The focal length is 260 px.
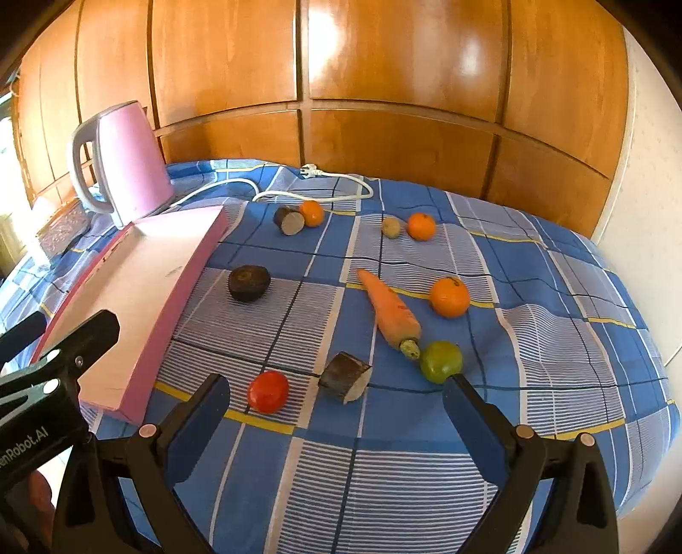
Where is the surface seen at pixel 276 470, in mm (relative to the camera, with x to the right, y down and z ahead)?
(-36, 107, 134)

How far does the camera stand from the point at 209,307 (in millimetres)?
235

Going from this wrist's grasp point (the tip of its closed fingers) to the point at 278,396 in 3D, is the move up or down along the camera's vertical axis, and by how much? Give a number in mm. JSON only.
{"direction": "down", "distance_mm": 27}

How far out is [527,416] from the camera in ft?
0.488

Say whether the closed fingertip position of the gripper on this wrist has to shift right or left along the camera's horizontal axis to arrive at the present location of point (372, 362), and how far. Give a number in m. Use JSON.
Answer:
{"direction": "right", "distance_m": 0.028}

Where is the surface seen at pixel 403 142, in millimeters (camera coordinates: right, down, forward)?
(130, -295, 428)

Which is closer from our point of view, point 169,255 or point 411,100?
point 169,255

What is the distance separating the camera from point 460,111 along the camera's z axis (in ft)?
1.174

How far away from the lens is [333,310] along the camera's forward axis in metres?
0.239

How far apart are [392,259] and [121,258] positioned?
1.261 ft

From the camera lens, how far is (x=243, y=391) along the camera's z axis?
17.4 cm

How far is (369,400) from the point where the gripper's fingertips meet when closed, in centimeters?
6.1

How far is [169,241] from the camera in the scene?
0.317m

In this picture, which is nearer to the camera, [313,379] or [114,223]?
[313,379]

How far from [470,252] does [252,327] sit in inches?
10.91

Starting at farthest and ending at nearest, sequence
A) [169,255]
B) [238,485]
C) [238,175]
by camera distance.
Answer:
[238,175], [169,255], [238,485]

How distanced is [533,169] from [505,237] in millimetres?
234

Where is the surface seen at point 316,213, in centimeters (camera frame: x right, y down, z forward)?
(-2.6, -11.1, 33.5)

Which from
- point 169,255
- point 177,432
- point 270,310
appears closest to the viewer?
point 177,432

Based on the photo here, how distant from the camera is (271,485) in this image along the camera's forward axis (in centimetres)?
12.6

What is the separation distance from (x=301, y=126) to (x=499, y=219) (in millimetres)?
414

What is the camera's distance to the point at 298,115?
0.418 m

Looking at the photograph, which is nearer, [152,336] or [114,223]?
[152,336]

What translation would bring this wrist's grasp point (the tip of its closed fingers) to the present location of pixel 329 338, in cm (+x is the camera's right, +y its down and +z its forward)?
(-0.6, -0.3, 8.6)

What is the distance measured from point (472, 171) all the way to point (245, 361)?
20.60 inches

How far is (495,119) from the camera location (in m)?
0.347

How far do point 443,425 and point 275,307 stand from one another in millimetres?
175
